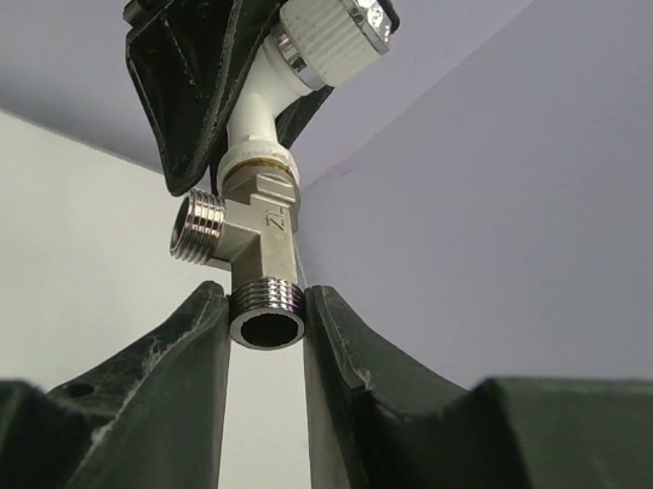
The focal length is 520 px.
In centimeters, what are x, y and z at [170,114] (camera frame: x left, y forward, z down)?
(6.5, 20.9, -5.4)

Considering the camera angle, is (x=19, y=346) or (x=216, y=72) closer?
(x=216, y=72)

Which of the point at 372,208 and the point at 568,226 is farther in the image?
the point at 372,208

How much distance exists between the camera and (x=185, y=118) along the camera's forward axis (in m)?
0.205

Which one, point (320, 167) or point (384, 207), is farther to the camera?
point (320, 167)

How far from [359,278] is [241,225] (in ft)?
2.634

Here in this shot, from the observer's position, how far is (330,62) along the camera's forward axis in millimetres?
196

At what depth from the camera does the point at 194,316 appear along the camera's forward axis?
0.110 metres

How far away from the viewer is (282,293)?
0.133 m

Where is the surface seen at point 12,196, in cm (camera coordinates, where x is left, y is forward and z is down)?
(39.4, 61.8, -6.0)

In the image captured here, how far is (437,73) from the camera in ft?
2.969

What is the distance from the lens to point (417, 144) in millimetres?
922

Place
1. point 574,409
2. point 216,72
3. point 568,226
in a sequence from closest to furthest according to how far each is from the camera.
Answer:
point 574,409 < point 216,72 < point 568,226

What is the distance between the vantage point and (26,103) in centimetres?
72.3

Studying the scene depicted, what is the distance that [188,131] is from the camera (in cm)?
20.2

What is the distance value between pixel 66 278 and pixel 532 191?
638mm

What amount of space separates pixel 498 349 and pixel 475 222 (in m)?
0.190

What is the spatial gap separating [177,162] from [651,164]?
65.6 centimetres

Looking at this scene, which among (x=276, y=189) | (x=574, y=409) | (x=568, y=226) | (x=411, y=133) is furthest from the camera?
(x=411, y=133)

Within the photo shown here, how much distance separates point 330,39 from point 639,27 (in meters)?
0.702

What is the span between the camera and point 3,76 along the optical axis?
0.677m

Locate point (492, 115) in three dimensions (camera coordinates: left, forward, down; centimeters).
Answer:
(-25.7, 83.5, -20.2)

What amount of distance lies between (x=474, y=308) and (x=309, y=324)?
69.8cm
